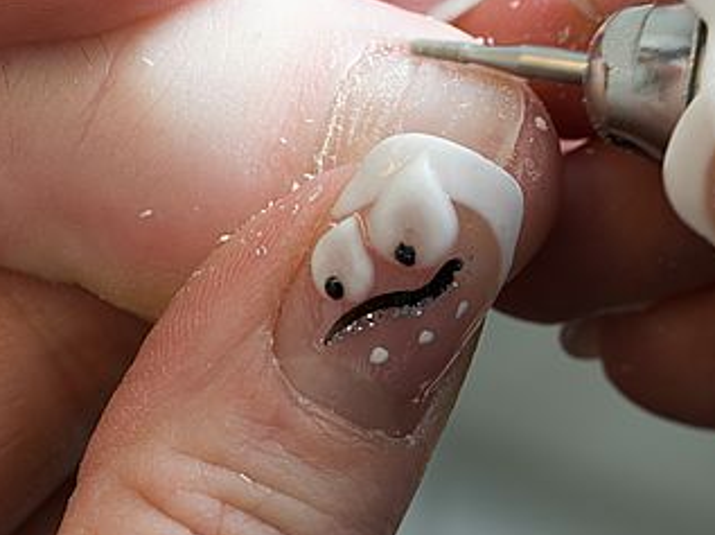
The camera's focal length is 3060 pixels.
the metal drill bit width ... 2 millimeters
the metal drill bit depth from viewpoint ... 223 millimeters
